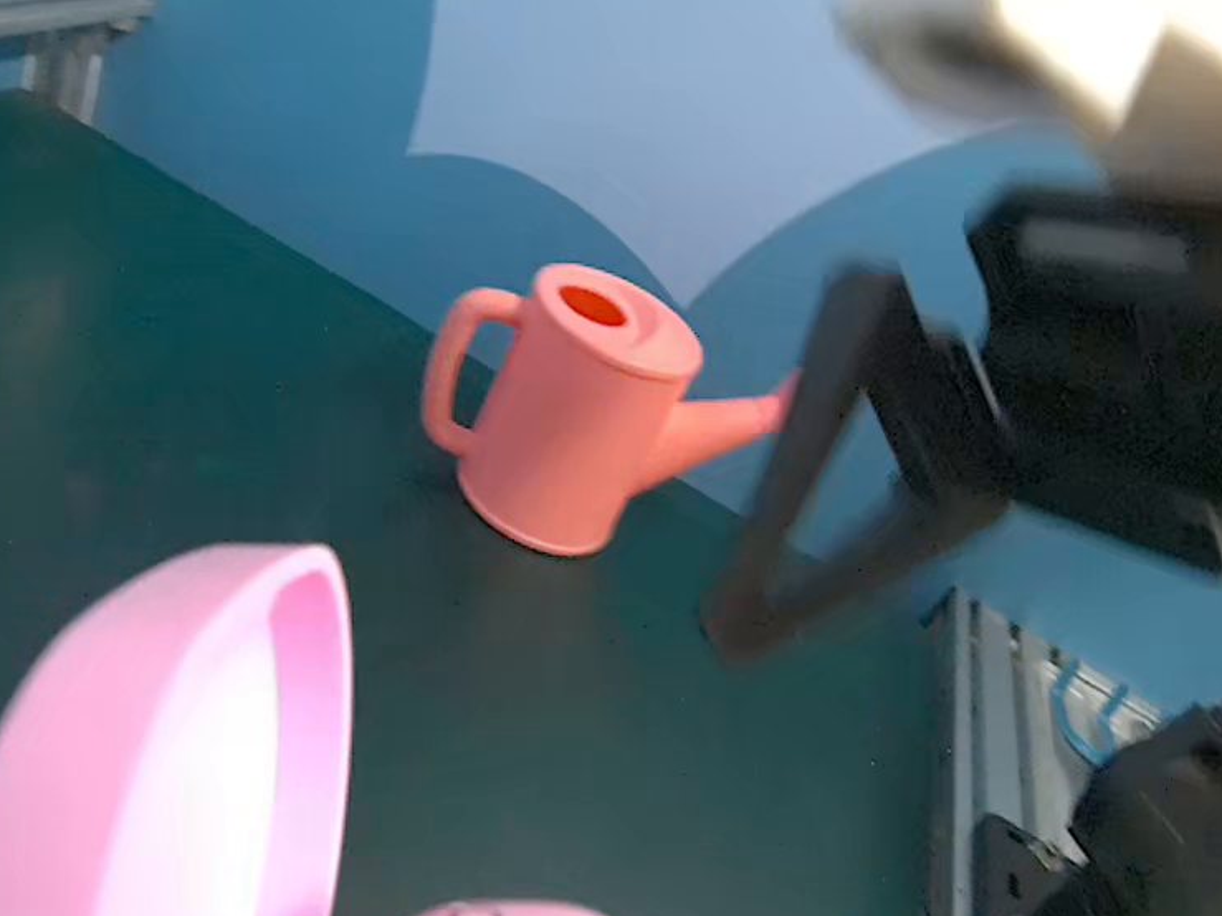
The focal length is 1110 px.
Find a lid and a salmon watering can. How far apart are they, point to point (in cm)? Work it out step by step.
Lid: pixel (83, 858), depth ≈ 7.1 cm
Salmon watering can: pixel (591, 425), depth ≈ 54.1 cm
Offset in the image plane ≈ 7.2 cm
Depth offset = 54.1 − 7.1 = 47.0 cm
Straight-line distance = √(offset in the image plane² + depth offset²) = √(7.2² + 47.0²) = 47.5 cm
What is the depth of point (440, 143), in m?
0.692
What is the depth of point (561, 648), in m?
0.533
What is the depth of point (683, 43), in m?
0.629
